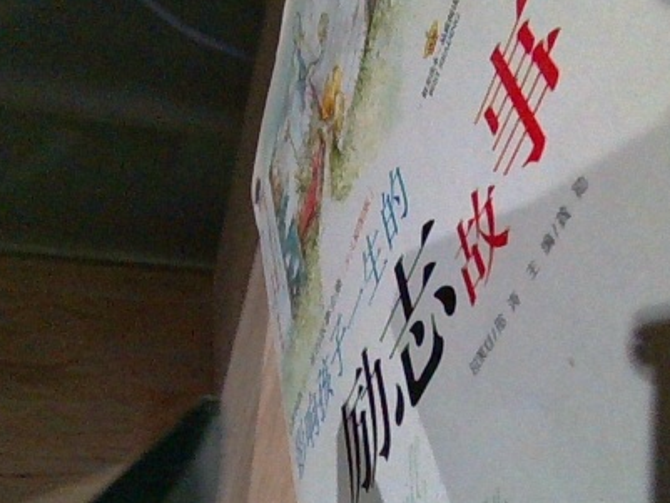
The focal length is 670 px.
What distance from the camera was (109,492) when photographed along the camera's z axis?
0.076 m

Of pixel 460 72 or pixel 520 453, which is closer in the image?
pixel 520 453

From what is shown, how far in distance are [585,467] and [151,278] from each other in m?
0.443

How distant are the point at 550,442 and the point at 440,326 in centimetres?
2.7

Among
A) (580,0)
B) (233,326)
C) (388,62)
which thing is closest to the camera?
(580,0)

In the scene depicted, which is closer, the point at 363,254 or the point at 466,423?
the point at 466,423

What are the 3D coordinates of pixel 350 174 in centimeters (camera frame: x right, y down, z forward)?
(0.3, -1.5, 13.3)

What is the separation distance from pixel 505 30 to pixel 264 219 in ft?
0.472

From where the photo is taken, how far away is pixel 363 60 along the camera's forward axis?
0.130 meters

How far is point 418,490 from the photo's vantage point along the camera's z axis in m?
0.092

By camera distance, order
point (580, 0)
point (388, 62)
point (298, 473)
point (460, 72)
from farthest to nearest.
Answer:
point (298, 473) > point (388, 62) > point (460, 72) > point (580, 0)

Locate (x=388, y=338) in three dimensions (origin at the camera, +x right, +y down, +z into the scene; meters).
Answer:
(0.009, 0.014, 0.107)

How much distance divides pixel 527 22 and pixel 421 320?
0.042m

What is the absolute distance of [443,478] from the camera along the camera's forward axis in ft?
0.280

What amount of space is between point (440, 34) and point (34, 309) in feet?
1.287

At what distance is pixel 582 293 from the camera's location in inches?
2.44

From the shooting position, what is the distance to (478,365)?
79 millimetres

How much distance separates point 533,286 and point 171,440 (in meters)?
0.050

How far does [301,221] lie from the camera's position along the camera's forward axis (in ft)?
0.554

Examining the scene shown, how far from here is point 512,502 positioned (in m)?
0.070

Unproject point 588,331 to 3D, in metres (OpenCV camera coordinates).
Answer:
(0.024, 0.007, 0.061)

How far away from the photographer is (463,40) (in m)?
0.090

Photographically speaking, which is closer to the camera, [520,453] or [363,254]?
[520,453]
